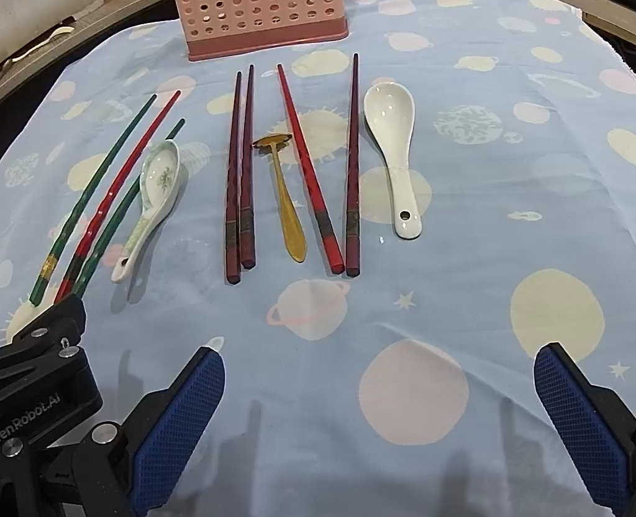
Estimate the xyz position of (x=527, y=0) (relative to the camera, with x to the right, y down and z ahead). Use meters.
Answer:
(0.271, -0.354, 0.380)

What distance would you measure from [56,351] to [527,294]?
0.203 metres

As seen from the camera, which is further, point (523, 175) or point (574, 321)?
point (523, 175)

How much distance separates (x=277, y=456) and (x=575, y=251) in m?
0.186

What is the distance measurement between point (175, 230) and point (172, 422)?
0.176 metres

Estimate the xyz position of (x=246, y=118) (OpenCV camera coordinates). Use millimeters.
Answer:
(-61, -111, 294)

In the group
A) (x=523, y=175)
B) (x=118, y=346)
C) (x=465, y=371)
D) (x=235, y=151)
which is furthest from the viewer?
(x=235, y=151)

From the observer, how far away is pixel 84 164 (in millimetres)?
303

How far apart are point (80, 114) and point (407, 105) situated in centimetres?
36.4

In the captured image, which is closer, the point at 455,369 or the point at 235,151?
the point at 455,369

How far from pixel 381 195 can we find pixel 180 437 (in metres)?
0.184

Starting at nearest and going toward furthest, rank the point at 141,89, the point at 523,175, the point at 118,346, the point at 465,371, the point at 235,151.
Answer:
the point at 465,371 < the point at 118,346 < the point at 523,175 < the point at 235,151 < the point at 141,89

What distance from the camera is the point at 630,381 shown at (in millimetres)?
132

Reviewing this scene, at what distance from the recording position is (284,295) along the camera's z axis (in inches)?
7.88

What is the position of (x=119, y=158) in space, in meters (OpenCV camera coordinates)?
(-0.178, -0.084, 0.299)

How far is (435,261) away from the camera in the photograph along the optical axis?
0.196 metres

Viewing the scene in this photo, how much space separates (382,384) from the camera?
16.2 centimetres

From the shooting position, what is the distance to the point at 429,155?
244mm

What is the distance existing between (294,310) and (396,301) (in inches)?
2.03

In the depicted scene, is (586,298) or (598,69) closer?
(586,298)

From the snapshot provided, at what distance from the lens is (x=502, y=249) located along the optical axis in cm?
19.1

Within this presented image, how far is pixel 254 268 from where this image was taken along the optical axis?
0.697 feet

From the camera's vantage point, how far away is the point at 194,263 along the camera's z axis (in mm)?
220
